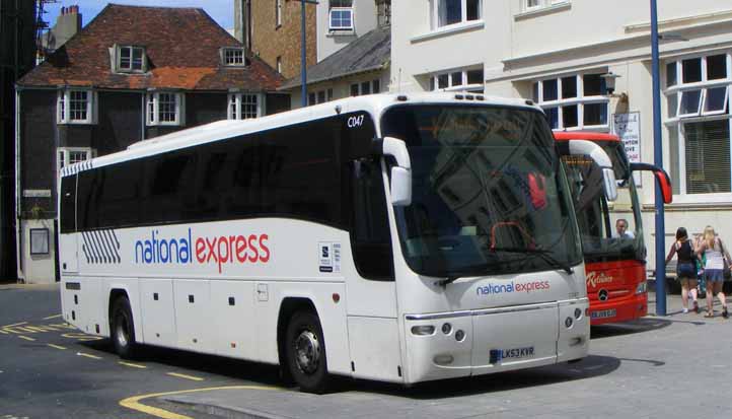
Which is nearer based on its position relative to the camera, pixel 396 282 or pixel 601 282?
pixel 396 282

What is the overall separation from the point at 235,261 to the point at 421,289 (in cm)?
394

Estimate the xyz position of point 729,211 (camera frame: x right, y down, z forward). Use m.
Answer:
(8.08, 0.05, 23.47)

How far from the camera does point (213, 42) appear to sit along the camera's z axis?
60.8 metres

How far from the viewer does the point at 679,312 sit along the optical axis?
65.4 feet

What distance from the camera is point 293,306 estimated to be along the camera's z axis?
12.7 meters

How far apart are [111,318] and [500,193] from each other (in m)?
8.79

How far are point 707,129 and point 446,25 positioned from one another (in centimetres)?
975

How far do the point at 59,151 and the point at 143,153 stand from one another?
41107mm

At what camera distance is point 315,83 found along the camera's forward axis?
153 ft

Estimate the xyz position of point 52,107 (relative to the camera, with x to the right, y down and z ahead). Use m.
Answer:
(-16.68, -5.44, 56.12)

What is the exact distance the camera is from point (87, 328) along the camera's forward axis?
18.6 m

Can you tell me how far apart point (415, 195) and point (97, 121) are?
1899 inches

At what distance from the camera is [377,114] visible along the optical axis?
1112 cm

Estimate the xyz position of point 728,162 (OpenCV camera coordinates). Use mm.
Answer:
(8259, -1063, 24062)

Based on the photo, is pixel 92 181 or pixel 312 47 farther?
pixel 312 47

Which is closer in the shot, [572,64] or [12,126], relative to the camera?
[572,64]

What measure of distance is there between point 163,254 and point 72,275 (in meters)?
4.14

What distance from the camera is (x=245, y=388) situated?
510 inches

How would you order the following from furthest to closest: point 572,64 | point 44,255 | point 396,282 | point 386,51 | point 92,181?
point 44,255, point 386,51, point 572,64, point 92,181, point 396,282

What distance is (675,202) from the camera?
2494 centimetres

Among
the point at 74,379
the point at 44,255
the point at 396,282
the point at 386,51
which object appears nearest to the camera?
the point at 396,282

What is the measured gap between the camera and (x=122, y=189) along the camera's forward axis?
56.8 feet
